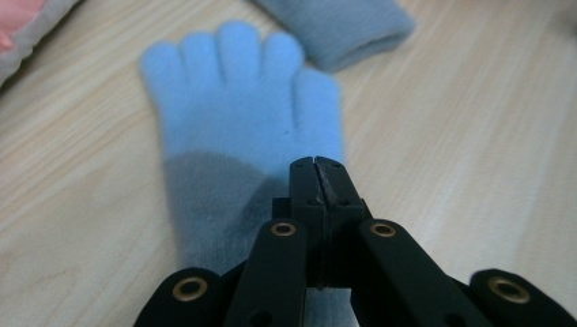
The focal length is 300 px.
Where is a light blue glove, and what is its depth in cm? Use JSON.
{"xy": [237, 101], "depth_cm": 11.4}
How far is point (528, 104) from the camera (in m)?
0.152
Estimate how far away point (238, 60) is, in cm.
12.4
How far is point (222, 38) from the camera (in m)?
0.129
